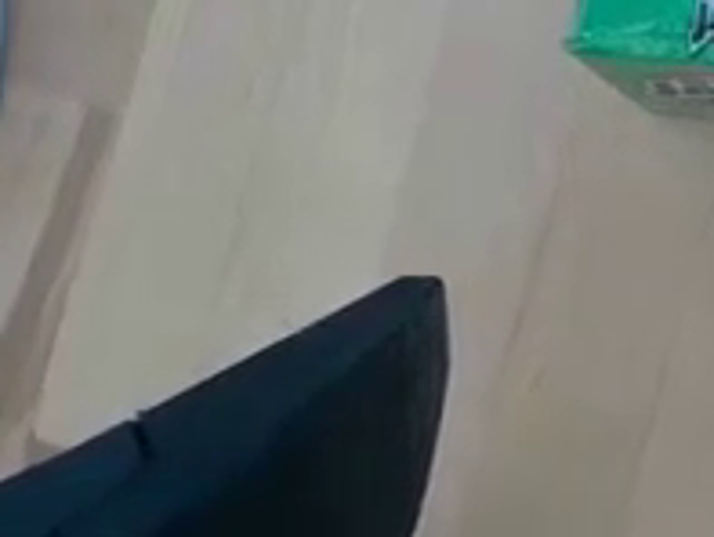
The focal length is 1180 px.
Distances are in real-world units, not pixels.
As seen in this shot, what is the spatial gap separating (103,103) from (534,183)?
14.3cm

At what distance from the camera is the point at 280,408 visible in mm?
83

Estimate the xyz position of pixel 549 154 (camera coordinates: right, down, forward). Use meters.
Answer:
(0.056, -0.033, 0.347)

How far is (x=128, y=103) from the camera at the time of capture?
399mm

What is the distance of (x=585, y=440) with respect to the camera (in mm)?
349

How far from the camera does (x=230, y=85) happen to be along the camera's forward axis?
15.17 inches

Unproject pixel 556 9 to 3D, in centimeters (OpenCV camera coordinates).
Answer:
(5.8, -7.7, 34.3)

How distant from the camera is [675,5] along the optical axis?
0.210m

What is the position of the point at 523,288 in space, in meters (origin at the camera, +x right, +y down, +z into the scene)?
(0.049, 0.006, 0.353)

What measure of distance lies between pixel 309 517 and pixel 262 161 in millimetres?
303

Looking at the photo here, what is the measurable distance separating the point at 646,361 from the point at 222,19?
0.555ft

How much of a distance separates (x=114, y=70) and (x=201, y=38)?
1.22 inches

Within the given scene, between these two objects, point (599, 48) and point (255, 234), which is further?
point (255, 234)

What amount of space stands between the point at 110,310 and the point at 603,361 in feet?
0.518

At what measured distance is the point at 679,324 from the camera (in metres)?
0.335

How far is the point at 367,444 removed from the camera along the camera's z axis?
93 mm

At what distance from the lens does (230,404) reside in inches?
3.33

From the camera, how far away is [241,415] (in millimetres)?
82
